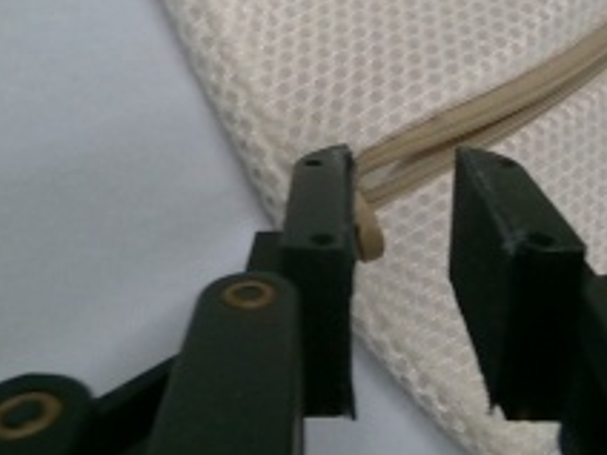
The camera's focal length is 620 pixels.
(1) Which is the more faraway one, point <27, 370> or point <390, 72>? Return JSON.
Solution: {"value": "point <390, 72>"}
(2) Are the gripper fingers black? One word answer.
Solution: Yes
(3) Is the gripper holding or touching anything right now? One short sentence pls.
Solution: It isn't gripping anything between its jaws, though the left finger is right up by the end of the tan zipper.
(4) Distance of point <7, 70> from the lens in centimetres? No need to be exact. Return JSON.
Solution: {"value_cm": 13}
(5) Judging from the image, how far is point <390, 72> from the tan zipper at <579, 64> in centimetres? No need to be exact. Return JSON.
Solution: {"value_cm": 8}
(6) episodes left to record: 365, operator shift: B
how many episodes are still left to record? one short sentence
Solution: There are 365 episodes left to record.
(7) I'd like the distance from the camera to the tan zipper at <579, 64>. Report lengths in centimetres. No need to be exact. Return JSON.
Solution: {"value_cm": 19}
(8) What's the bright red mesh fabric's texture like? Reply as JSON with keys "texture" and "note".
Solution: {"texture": "small holes in a honeycomb-like pattern", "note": "the mesh is off-white, not bright red"}
